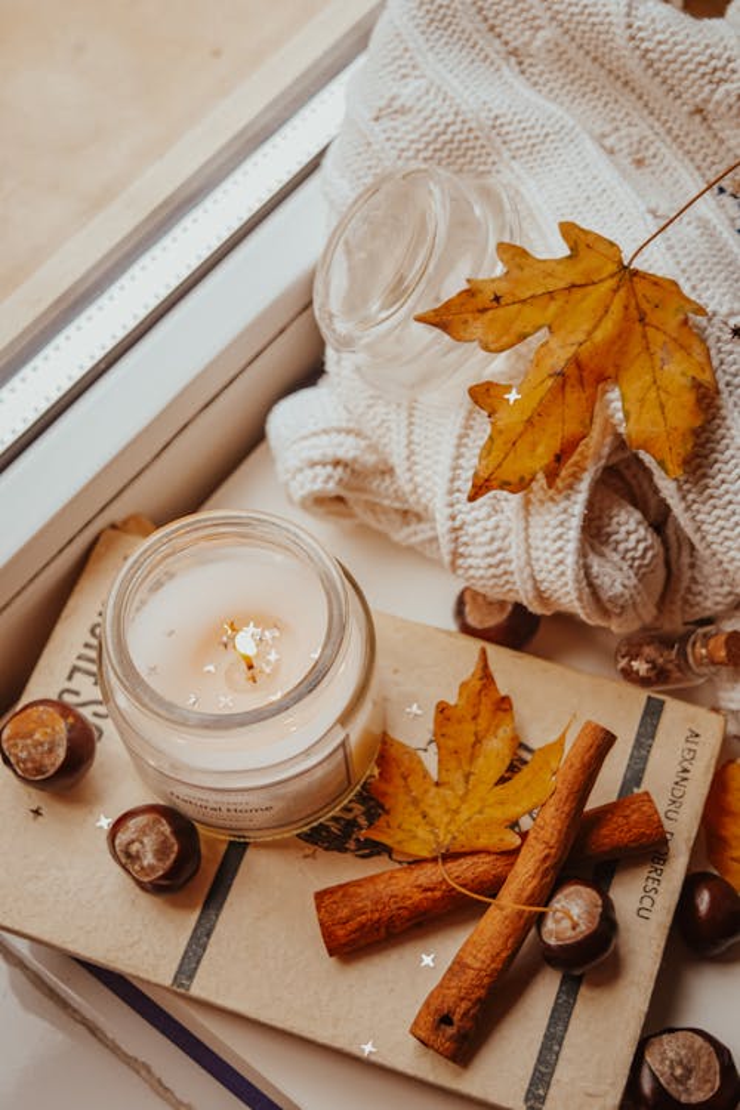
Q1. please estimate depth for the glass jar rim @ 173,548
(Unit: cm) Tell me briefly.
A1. About 51.5 cm.

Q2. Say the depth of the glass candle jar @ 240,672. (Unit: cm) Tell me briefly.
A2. Depth: 52.0 cm.

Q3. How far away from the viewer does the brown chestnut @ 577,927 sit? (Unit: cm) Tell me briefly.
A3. Around 49.9 cm.

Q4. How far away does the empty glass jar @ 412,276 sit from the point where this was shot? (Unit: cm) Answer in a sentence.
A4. I'd estimate 53.6 cm.

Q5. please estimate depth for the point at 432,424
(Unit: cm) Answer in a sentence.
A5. I'd estimate 54.7 cm.

